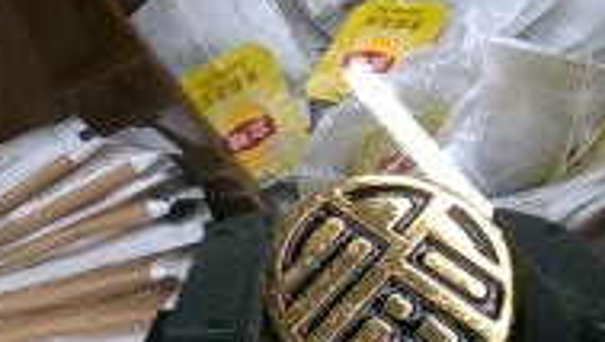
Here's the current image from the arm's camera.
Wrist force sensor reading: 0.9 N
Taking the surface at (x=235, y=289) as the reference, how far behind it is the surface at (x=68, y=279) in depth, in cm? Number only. 5.5
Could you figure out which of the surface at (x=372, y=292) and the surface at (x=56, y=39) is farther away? surface at (x=56, y=39)
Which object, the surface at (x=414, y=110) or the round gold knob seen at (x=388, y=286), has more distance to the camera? surface at (x=414, y=110)
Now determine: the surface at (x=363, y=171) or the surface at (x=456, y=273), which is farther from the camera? surface at (x=363, y=171)
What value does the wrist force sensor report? 0.9 N
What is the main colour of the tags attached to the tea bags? The tags are mainly yellow.
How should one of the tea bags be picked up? Gently, without tearing the paper.
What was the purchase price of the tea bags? The photo cannot show what the tea bags cost.
